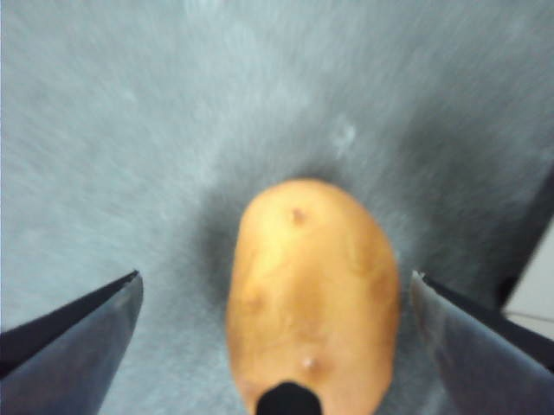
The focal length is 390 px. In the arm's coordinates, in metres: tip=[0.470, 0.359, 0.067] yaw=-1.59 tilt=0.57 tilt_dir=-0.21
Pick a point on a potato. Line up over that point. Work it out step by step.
Potato: pixel (312, 290)
Where the gripper would land: (283, 281)
Error right in the picture ~ 0.007 m
Error up in the picture ~ -0.003 m
Picture right, in the arm's axes = (cos(yaw), sin(yaw)) = (cos(-1.59), sin(-1.59)) = (-0.019, -1.000)
Picture up, in the arm's axes = (-sin(yaw), cos(yaw)) = (1.000, -0.019)
Move = error right * picture right + error up * picture up = 0.007 * (-0.019, -1.000) + (-0.003) * (1.000, -0.019) = (-0.003, -0.007) m
Goal = tip + move = (0.470, 0.359) + (-0.003, -0.007) = (0.467, 0.352) m
Distance to move = sqrt((-0.003)**2 + (-0.007)**2) = 0.008 m
Lined up already (within 0.02 m)? 0.008 < 0.02, so yes
